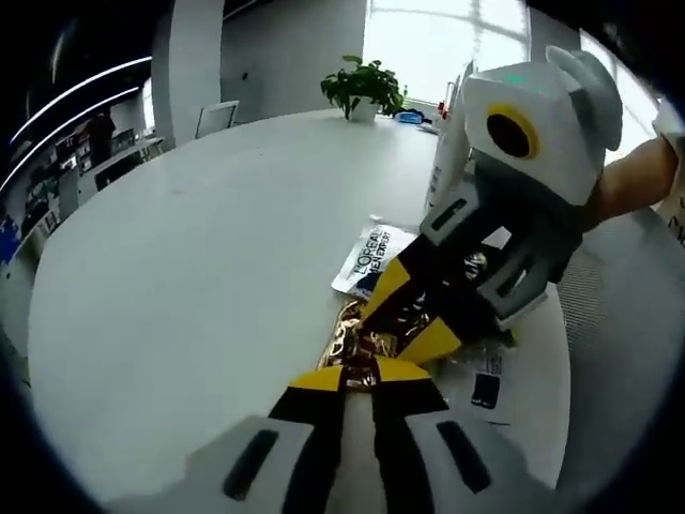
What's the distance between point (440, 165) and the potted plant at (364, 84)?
About 0.825 m.

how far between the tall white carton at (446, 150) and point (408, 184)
About 0.162 m.

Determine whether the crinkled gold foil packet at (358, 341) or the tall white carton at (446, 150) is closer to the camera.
The crinkled gold foil packet.

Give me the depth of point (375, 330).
About 0.141 m.

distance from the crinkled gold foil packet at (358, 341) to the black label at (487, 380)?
About 0.095 m.

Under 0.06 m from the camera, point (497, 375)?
No.

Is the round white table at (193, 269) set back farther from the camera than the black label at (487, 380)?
Yes.

